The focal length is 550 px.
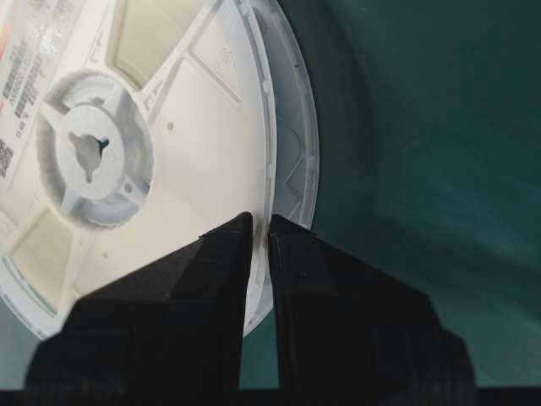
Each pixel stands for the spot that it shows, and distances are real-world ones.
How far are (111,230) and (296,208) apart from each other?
0.07 m

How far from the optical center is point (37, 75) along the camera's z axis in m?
0.21

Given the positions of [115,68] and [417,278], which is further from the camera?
[115,68]

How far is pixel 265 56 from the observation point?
0.562 ft

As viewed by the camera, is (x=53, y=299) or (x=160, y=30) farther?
(x=53, y=299)

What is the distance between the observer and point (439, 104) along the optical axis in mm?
145

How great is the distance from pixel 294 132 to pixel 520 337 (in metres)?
0.09

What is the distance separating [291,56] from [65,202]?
111mm

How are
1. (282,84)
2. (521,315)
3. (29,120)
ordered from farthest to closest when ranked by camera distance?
(29,120), (282,84), (521,315)

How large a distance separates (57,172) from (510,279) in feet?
0.56

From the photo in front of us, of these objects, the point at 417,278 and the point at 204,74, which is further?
the point at 204,74

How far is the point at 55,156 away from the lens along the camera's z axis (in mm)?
220

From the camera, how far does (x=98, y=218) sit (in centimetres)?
21.5

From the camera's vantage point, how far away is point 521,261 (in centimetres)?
14.2

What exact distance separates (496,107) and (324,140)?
5.4 cm

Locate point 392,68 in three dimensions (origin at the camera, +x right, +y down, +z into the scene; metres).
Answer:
(0.034, -0.038, 0.149)

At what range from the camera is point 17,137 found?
0.742 ft

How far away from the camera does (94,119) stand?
0.664 ft

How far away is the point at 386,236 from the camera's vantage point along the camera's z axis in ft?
0.52

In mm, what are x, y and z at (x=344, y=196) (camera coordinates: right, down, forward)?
(23, -4, 167)

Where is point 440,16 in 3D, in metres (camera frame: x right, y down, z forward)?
(0.044, -0.050, 0.141)

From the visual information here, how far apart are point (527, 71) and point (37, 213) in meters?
0.19

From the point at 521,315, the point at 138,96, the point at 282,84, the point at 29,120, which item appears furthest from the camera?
the point at 29,120
